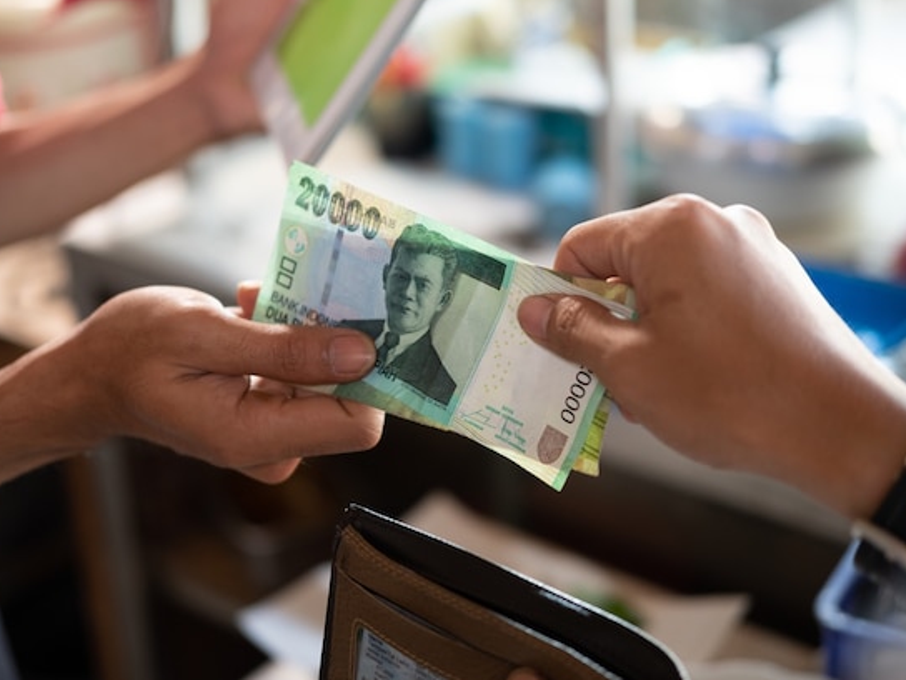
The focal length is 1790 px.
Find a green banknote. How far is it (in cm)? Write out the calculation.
Location: (438, 324)
Edge pixels: (282, 214), (602, 437)
Span in pixels = √((602 - 282)² + (437 - 214)²) = 390 px
Physical span ≈ 13.2 cm
Distance from the camera = focal length × physical span / span in pixels = 1790 × 13.2 / 390 = 60.6 cm
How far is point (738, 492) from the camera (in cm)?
82.3
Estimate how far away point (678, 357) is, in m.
0.55
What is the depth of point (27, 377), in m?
0.63
